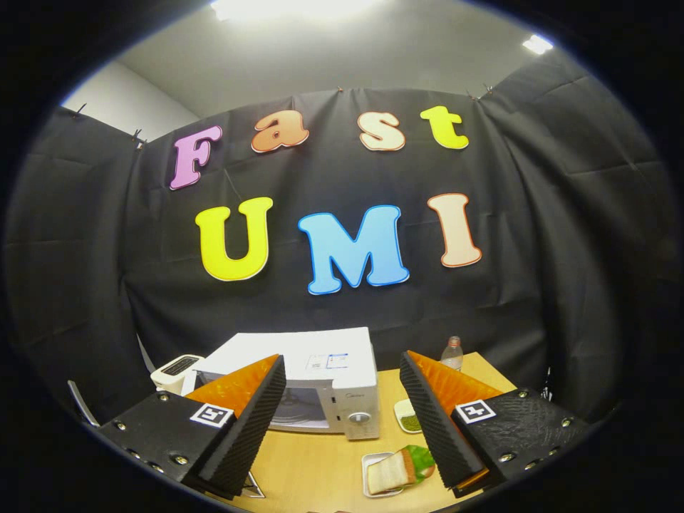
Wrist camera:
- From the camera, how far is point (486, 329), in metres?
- Roughly 0.739m
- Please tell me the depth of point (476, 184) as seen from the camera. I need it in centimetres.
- Roughly 77.6cm
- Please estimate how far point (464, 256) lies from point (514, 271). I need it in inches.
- Roughly 9.5in
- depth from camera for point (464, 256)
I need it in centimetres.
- Roughly 76.7cm
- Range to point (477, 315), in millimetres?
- Roughly 749mm
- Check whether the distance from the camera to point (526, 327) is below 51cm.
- Nope
